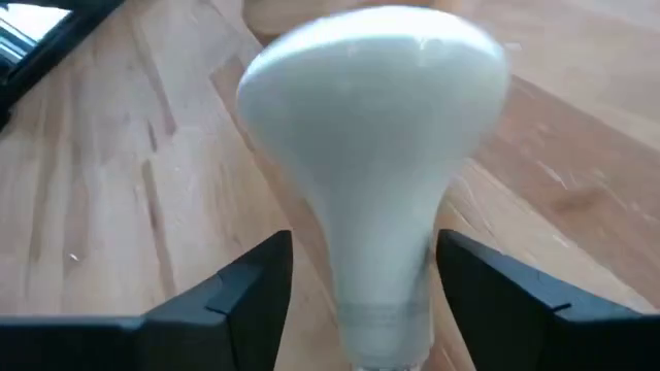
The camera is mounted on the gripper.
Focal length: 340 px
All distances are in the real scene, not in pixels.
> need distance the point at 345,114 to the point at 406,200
31mm
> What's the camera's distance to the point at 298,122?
94mm
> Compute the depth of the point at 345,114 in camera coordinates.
88mm
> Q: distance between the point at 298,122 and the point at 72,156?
357mm
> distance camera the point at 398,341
99mm
